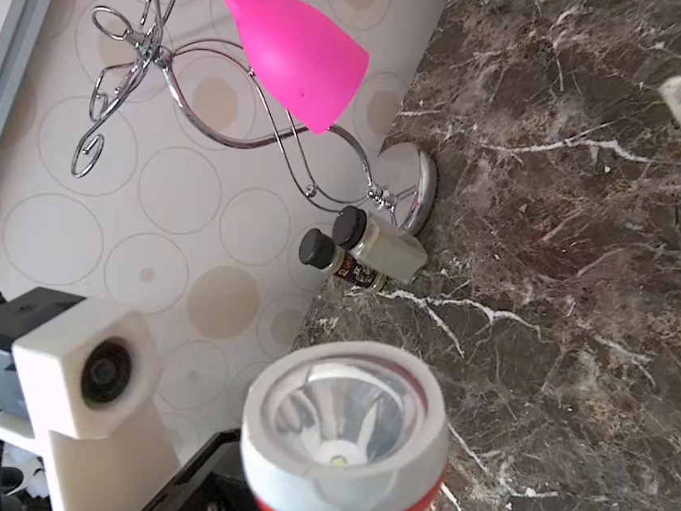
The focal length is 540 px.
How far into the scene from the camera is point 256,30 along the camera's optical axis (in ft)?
1.53

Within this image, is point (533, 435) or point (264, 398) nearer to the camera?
point (264, 398)

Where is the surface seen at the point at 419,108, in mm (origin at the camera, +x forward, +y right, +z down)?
(728, 105, -174)

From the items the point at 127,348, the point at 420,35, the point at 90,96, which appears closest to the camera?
the point at 127,348

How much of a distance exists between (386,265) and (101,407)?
0.45 m

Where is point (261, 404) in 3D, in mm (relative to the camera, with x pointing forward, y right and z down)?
(120, -18, 32)

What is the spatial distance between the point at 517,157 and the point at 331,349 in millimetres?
475

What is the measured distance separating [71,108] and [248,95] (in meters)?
0.21

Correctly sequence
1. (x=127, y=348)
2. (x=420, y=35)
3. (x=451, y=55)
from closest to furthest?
(x=127, y=348), (x=451, y=55), (x=420, y=35)

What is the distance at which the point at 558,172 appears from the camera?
0.51 meters

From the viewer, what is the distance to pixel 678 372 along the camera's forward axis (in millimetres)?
358

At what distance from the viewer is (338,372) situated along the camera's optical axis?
131 millimetres

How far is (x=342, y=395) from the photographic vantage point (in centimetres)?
13.0

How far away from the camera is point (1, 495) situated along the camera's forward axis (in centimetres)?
19.0

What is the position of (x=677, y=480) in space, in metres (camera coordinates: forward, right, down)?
(0.333, 0.224, 0.139)

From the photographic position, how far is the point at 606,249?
439 millimetres

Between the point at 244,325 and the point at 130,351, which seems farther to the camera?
the point at 244,325

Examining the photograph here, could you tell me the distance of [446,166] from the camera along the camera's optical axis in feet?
2.10

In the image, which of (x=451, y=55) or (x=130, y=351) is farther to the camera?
(x=451, y=55)

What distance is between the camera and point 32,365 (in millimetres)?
150

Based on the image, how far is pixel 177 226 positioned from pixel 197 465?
1.809 ft

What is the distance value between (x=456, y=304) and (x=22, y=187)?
0.50m
